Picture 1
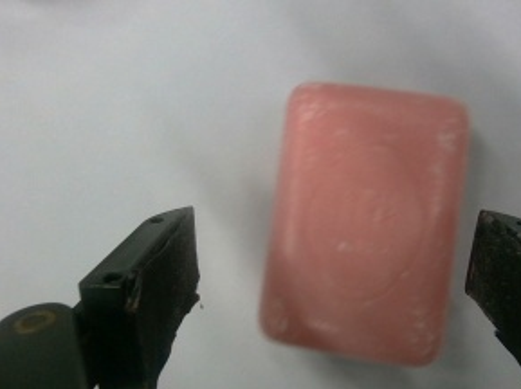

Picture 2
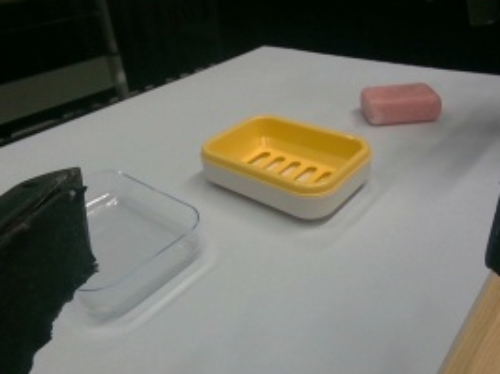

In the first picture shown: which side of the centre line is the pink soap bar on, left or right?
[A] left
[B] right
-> [B]
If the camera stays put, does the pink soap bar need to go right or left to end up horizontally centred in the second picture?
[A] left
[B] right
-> [A]
